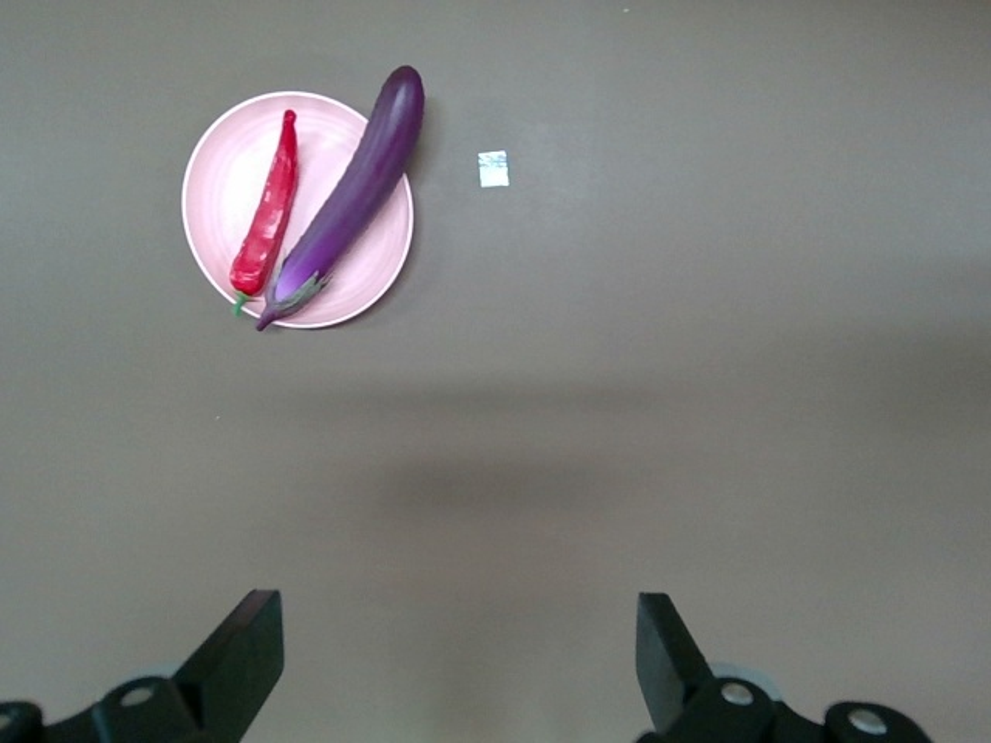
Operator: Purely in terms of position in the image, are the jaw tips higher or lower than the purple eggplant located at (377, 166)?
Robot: lower
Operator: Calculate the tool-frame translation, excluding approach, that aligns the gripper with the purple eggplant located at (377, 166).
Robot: left by 0.089 m; up by 0.203 m
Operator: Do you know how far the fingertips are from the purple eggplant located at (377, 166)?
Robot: 0.399 m
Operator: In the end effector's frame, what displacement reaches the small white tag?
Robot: right by 0.003 m; up by 0.221 m; forward by 0.391 m
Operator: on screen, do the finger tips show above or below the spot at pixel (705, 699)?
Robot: above
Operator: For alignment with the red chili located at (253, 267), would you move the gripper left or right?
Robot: left
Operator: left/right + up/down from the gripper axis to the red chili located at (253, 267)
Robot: left by 0.203 m; up by 0.127 m
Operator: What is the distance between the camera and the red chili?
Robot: 0.515 m
